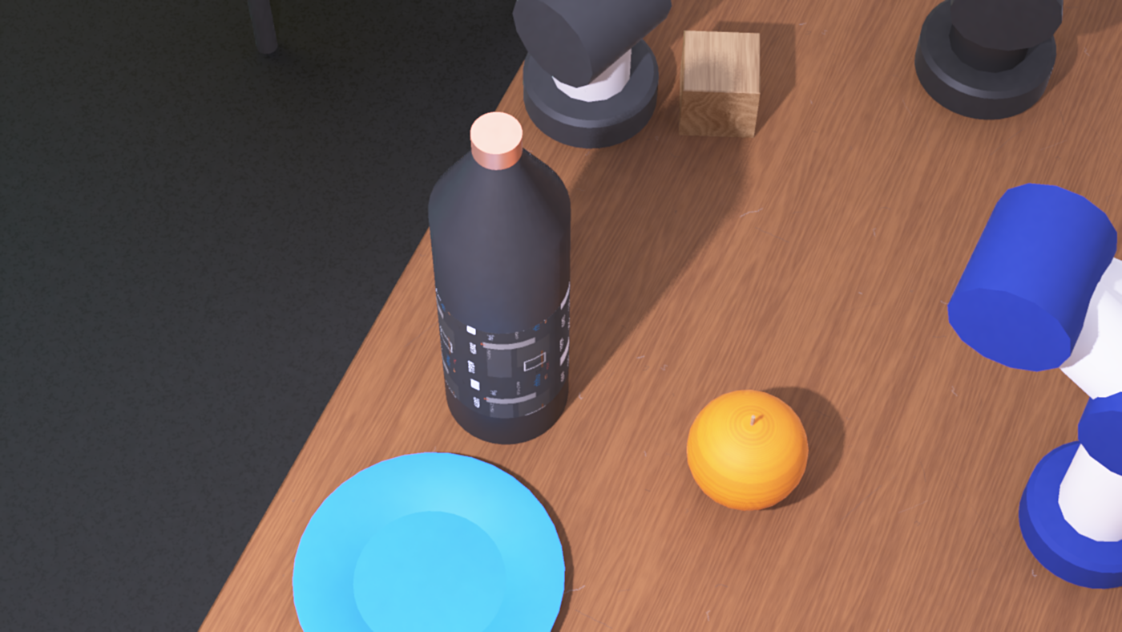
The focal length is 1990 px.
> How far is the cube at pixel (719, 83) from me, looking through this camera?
1.49 meters
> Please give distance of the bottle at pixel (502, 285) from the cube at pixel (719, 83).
0.35 meters
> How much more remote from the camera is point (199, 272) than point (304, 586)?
1.13 meters
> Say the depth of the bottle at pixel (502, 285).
1.22 meters
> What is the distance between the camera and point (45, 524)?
2.29 meters
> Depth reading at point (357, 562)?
1.35 meters
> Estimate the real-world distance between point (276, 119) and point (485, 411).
1.30 meters
